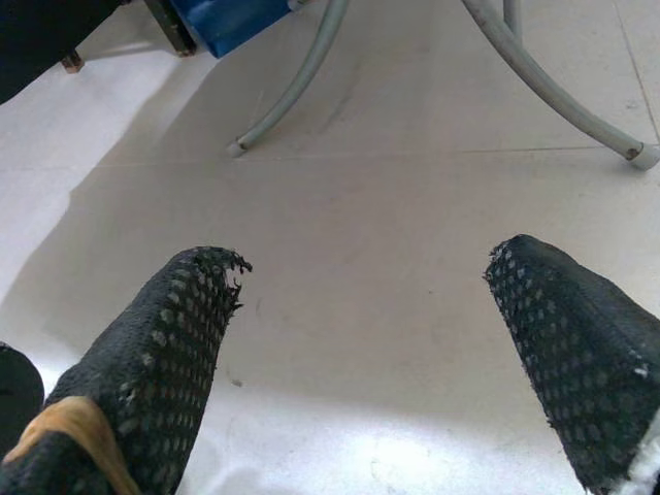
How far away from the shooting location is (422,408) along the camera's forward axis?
16.20 inches

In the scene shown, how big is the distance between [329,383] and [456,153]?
0.34 meters

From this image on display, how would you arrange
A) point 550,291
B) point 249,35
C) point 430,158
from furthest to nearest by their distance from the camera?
point 249,35 > point 430,158 > point 550,291

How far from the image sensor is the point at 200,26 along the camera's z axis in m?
0.82

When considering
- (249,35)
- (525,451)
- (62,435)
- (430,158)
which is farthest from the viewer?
(249,35)

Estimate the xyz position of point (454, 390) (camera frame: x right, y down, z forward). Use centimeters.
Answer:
(12.3, 14.5, 41.4)

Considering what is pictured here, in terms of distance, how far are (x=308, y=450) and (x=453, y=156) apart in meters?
0.40

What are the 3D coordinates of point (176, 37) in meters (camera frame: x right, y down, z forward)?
(-0.310, -0.420, 0.845)

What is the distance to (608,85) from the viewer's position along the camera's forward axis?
567 mm

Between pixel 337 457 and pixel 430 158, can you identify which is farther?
pixel 430 158

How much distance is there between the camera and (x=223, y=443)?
435 millimetres

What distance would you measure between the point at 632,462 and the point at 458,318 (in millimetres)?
407

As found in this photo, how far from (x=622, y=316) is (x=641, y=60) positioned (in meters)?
0.69

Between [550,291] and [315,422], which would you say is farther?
[315,422]

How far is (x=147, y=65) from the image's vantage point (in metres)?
0.90

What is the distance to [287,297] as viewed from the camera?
1.685 feet

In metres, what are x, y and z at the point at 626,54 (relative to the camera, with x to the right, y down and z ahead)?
(0.420, -0.269, 0.591)

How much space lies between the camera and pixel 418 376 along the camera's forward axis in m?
0.43

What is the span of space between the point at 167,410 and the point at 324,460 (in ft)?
1.27

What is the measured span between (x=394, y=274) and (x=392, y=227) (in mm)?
67

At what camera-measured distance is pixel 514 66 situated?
1.427 feet

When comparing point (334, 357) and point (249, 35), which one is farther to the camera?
point (249, 35)

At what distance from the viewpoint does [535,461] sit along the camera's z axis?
36.7 cm
